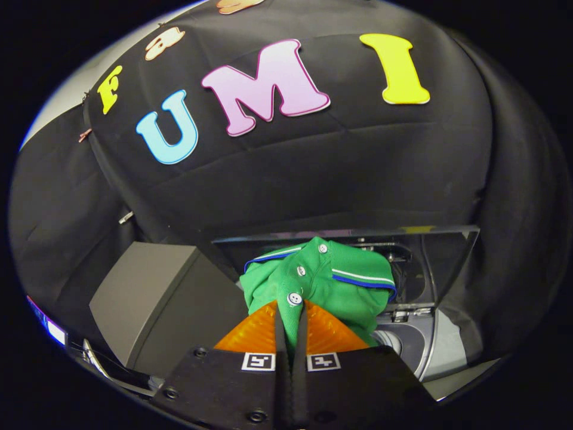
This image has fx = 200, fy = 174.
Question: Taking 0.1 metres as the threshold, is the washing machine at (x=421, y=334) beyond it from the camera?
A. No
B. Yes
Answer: B

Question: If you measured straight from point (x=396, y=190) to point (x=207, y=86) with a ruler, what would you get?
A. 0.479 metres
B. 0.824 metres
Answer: B

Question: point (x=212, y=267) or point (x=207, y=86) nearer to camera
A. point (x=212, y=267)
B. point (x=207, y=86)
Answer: A

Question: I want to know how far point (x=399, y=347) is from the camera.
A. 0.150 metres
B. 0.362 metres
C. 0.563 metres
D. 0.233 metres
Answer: D

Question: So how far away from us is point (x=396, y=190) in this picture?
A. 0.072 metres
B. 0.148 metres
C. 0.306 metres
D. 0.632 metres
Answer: D

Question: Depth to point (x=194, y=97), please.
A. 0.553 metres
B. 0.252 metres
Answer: A

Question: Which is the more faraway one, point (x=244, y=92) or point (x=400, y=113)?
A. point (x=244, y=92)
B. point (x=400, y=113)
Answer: A

